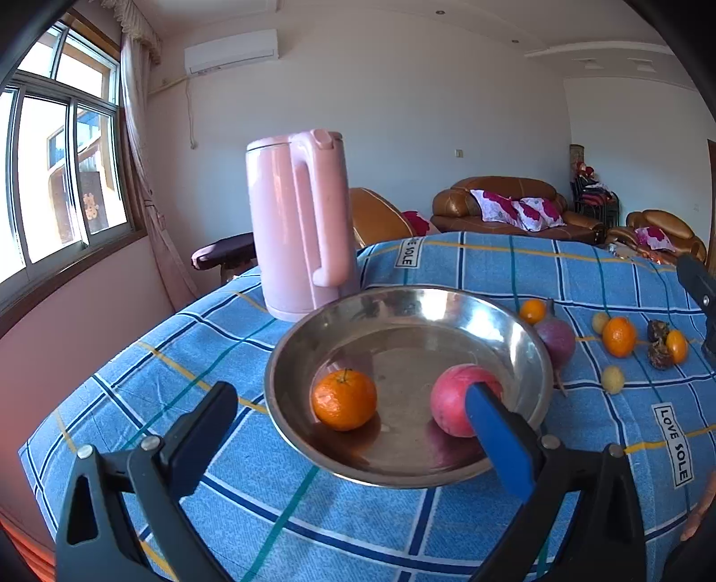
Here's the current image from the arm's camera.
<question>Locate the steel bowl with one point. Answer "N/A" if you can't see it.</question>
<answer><527, 354></answer>
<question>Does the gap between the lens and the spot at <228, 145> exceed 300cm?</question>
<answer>no</answer>
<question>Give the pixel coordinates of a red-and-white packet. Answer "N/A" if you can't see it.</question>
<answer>N/A</answer>
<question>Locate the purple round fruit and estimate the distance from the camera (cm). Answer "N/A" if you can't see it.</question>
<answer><555, 342>, 18.4cm</answer>
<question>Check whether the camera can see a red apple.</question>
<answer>yes</answer>
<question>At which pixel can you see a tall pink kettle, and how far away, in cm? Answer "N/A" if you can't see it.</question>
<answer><298, 224>, 28.6cm</answer>
